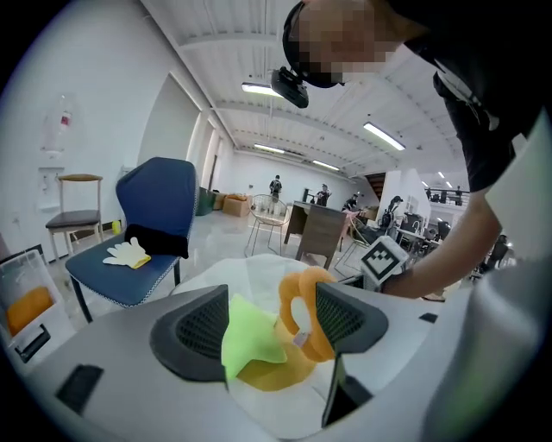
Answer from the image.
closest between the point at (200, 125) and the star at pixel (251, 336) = star at pixel (251, 336)
